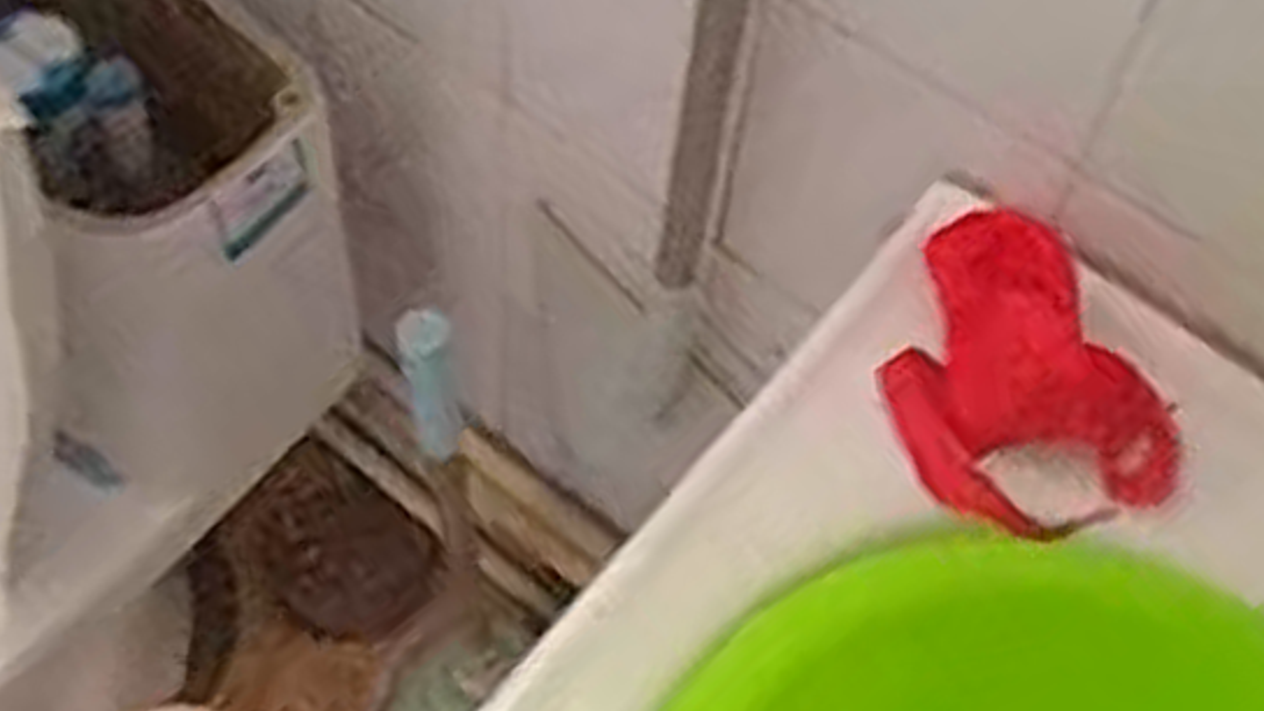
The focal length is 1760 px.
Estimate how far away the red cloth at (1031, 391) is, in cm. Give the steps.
Opposite edges: (955, 215), (1147, 513)
True span ≈ 13.7 cm
Span in the image = sqrt((1147 - 955)^2 + (513 - 215)^2) = 354 px
Distance = focal length * true span / span in the image = 1760 * 13.7 / 354 = 68.1 cm
